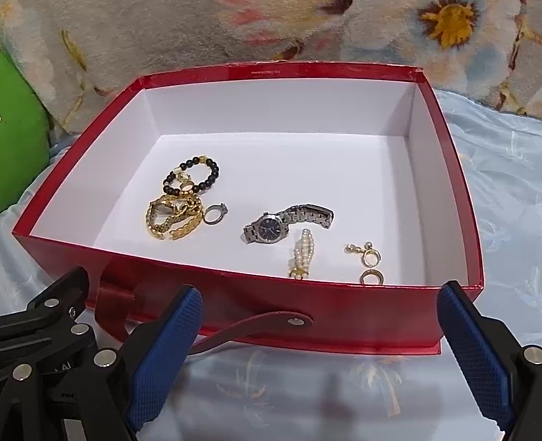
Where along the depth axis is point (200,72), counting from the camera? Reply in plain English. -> Depth: 34.4 cm.
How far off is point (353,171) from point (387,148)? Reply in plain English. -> Around 5.3 cm, point to point.
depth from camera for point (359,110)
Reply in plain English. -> 33.7 cm, roughly.
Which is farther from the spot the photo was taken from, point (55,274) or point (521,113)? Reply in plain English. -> Point (521,113), by depth.
